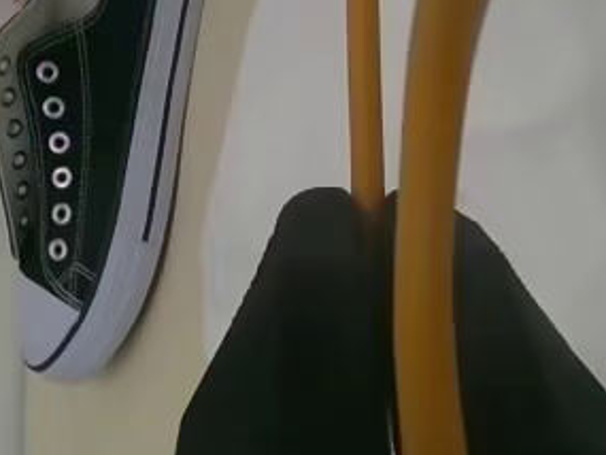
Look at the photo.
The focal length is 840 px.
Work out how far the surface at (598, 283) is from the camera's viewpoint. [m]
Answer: Roughly 0.197 meters.
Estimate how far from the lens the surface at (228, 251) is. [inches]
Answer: Looks like 13.8 inches.
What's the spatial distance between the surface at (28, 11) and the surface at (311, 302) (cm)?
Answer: My estimate is 37.9 centimeters.
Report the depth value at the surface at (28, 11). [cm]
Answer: Looks like 40.6 centimeters.
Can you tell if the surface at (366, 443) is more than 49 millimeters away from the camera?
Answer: yes
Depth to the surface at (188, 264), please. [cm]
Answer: Depth: 39.1 centimeters.
